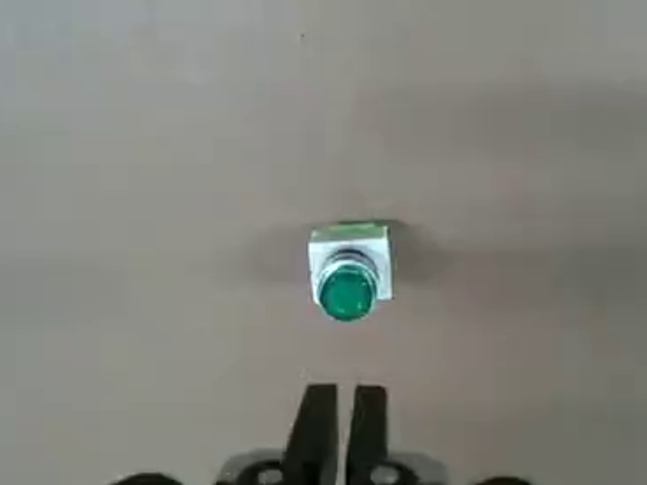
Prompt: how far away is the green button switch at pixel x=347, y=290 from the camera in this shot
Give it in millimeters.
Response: 288

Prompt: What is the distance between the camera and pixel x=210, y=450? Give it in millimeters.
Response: 393

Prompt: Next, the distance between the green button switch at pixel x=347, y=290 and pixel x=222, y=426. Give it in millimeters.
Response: 145

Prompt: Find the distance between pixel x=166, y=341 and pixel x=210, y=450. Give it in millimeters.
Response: 68

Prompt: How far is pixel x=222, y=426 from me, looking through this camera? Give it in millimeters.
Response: 389

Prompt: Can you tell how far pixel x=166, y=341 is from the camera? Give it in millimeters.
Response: 378

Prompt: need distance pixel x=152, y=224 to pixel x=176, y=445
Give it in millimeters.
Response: 126

